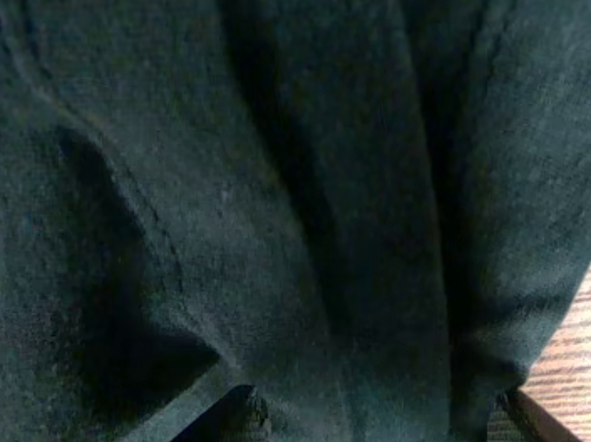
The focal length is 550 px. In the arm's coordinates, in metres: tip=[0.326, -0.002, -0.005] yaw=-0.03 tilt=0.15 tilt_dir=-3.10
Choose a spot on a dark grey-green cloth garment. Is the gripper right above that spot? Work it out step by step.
Dark grey-green cloth garment: at (236, 136)
Where the gripper would land: (374, 415)
Offset right in the image: about -0.016 m
Offset up in the image: about 0.053 m
Image right, in the arm's axes = (cos(yaw), sin(yaw)) = (cos(-0.03), sin(-0.03)) = (1.000, -0.030)
Image up, in the arm's axes = (-sin(yaw), cos(yaw)) = (0.030, 1.000)
Move = offset right * image right + offset up * image up = -0.016 * (1.000, -0.030) + 0.053 * (0.030, 1.000) = (-0.014, 0.053) m
New position = tip + move = (0.326, -0.002) + (-0.014, 0.053) = (0.312, 0.051) m
Length of the move = sqrt((-0.014)^2 + 0.053^2) = 0.055 m
Lined up (within 0.02 m)? 0.055 >= 0.02, so no
